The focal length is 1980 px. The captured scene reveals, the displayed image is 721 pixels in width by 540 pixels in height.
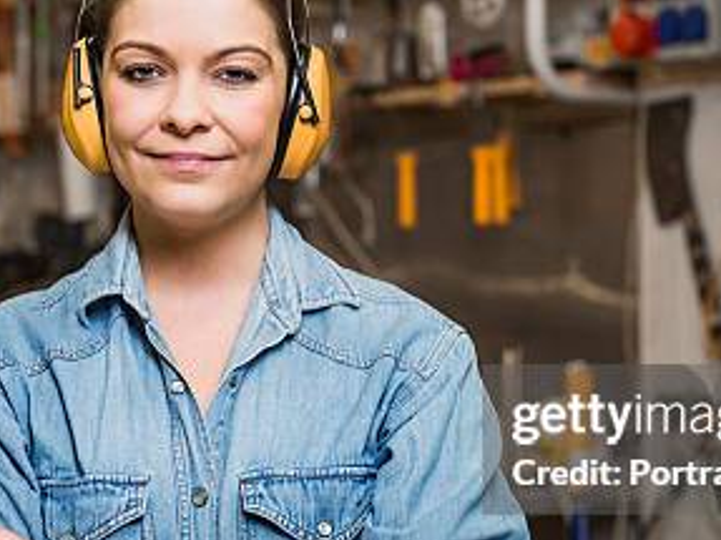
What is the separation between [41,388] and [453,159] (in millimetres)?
2725

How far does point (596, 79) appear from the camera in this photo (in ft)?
13.5

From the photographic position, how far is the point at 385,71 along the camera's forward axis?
4297 millimetres

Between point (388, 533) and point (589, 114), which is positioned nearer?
point (388, 533)

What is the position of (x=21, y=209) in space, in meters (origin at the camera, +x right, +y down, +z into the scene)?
(-0.94, -0.17, 5.46)

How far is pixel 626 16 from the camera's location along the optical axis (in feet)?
12.8

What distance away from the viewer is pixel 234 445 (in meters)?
1.69

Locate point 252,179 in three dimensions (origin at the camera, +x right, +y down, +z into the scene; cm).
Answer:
(-9, -8, 173)

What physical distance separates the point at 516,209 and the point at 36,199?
5.48 ft

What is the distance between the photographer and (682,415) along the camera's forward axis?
2.21 meters

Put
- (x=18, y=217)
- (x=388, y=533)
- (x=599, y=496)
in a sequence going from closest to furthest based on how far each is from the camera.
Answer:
1. (x=388, y=533)
2. (x=599, y=496)
3. (x=18, y=217)

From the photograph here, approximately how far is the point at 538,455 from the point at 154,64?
64 cm

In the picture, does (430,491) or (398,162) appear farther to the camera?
(398,162)

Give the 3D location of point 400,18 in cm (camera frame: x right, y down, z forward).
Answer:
(9, -56, 443)

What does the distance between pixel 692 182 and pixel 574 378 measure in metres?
1.93

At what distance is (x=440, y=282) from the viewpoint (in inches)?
176

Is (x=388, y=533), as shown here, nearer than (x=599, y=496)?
Yes

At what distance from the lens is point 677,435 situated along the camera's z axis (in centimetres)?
219

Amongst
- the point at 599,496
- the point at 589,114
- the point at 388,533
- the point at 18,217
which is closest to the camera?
the point at 388,533

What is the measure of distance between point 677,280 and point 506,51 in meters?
0.60

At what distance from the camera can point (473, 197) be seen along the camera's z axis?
4346 millimetres

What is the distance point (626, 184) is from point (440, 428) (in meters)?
2.60

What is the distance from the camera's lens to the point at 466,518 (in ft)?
5.46
